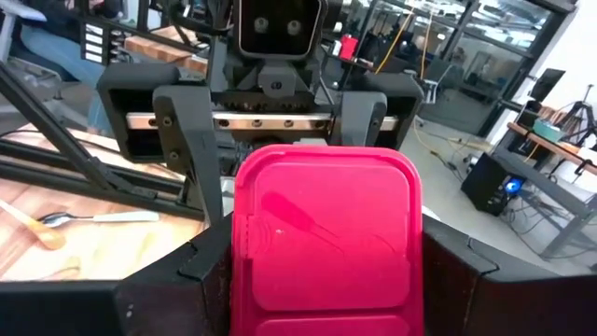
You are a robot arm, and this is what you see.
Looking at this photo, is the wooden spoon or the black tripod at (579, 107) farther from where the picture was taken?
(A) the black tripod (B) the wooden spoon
(A)

